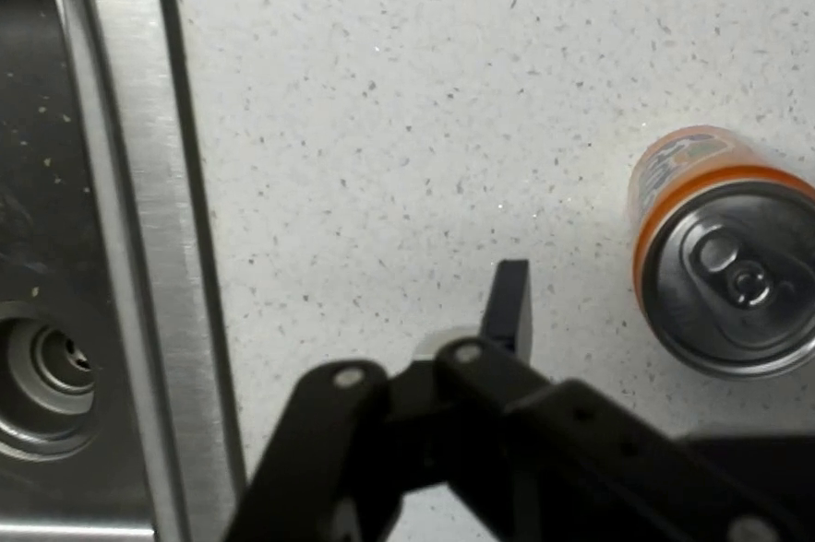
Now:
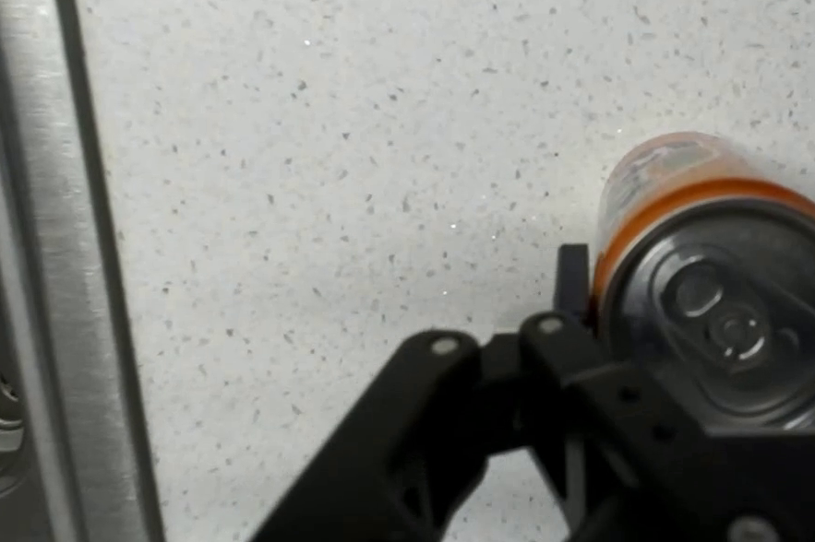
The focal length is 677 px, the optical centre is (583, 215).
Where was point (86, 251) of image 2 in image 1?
[185, 227]
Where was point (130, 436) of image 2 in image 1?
[219, 388]
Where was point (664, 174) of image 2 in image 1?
[688, 162]
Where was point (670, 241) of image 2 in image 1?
[695, 215]
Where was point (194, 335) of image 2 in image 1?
[274, 300]
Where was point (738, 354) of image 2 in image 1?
[749, 301]
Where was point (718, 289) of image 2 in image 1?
[734, 250]
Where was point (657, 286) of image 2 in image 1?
[686, 248]
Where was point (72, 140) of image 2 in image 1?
[175, 132]
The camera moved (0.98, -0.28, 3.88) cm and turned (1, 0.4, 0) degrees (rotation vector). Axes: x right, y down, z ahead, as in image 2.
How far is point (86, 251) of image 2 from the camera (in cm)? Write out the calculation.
Match in image 1: (185, 227)
Lens distortion: small
Without the rotation = (185, 227) rotated by (-1, -0.4, 0) degrees = (178, 239)
Disparity in x = 178 - 86 = 92 px
Pixels from centre = 178 - 583 = -405 px
Depth = (focal length * move right - pixels from centre * move ahead) / disparity = (677 * 0.98 - (-405) * 3.88) / 92 = (663.46 - (-1571.4)) / 92 = 2234.86 / 92 = 24.3 cm
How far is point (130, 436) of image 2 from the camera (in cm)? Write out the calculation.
Match in image 1: (219, 388)
Lens distortion: small
Without the rotation = (219, 388) rotated by (-1, -0.4, 0) degrees = (211, 401)
Disparity in x = 211 - 130 = 81 px
Pixels from centre = 211 - 583 = -372 px
Depth = (focal length * move right - pixels from centre * move ahead) / disparity = (677 * 0.98 - (-372) * 3.88) / 81 = (663.46 - (-1443.36)) / 81 = 2106.82 / 81 = 26.0 cm
